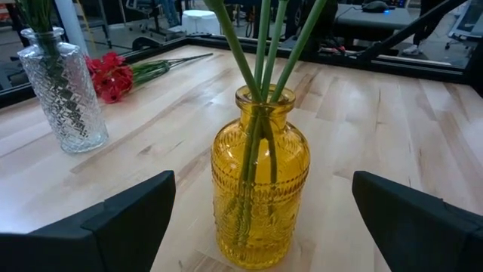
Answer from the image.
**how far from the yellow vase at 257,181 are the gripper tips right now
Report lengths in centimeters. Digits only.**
2.7

